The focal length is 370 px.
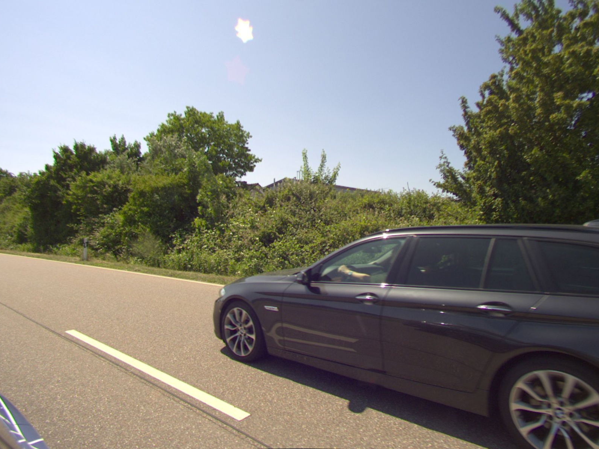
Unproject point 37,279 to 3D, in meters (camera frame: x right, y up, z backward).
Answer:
(-8.22, -1.69, -11.80)

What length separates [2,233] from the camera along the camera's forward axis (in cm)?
3893

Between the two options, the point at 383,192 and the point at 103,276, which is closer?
the point at 103,276

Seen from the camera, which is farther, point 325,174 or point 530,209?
point 325,174

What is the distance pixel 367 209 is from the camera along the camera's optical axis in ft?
47.2

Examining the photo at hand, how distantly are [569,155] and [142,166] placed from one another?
29.1 metres

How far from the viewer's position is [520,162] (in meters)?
8.81

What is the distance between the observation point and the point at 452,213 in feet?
39.5

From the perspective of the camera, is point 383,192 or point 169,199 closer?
point 383,192

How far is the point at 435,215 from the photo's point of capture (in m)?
13.2

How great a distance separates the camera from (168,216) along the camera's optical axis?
18.4 meters

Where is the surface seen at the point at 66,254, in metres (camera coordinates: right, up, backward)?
(-14.48, -1.82, -23.30)

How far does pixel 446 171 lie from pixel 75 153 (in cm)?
2906

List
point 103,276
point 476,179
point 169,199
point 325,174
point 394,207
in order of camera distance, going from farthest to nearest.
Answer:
point 325,174 > point 169,199 > point 394,207 > point 103,276 > point 476,179

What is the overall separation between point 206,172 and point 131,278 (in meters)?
6.94

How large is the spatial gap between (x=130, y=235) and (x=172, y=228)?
3683mm

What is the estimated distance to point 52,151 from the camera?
28601 mm

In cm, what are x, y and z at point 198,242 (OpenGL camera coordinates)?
(-434, -74, -1609)

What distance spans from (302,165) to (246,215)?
7549mm

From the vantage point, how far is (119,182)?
25789mm

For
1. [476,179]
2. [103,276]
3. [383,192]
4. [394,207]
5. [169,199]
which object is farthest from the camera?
[169,199]

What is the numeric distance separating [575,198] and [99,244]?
2180cm

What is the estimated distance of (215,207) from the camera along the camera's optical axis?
55.3ft
